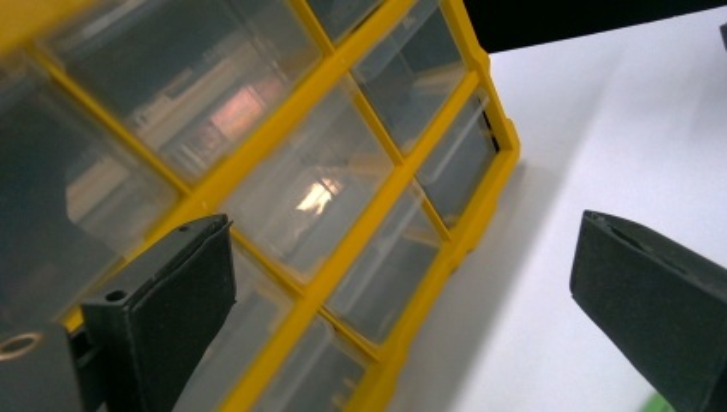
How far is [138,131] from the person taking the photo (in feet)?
0.550

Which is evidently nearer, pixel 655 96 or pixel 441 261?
pixel 441 261

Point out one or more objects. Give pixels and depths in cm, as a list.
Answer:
- drawer fronts [318, 206]: 24.0 cm

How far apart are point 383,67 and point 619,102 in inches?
11.11

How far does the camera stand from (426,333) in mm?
313

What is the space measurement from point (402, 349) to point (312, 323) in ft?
0.307

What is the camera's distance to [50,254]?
0.153 m

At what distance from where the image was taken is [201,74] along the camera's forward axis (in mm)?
184

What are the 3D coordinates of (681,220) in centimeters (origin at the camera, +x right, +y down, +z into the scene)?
(23.1, 1.0, 26.9)

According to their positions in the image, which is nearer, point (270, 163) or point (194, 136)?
point (194, 136)

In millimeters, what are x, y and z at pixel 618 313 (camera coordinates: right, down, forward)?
(55, 23, 80)

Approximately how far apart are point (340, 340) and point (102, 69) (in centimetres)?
20.8

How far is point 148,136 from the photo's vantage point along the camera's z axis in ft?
0.560

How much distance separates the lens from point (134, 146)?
0.543 feet

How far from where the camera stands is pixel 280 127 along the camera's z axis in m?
0.210

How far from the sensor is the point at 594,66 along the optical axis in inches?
17.15

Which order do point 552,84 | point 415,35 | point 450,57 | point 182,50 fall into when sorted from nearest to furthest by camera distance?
point 182,50
point 415,35
point 450,57
point 552,84

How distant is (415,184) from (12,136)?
0.747ft
